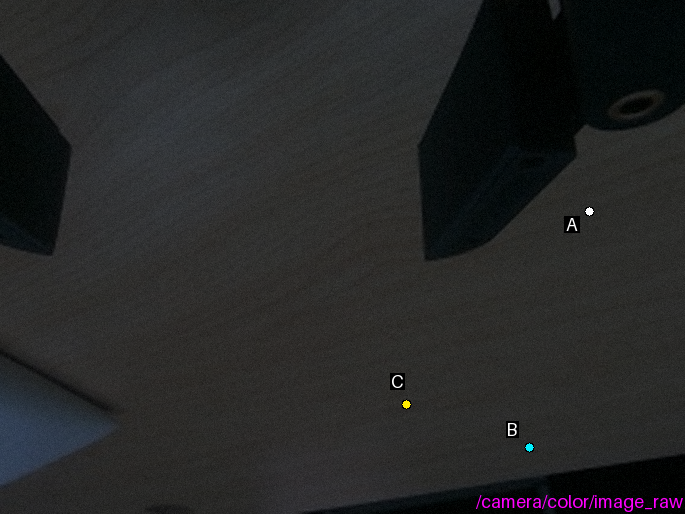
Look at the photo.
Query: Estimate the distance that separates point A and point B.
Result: 268 mm
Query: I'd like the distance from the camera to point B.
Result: 406 mm
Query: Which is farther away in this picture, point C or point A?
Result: point C
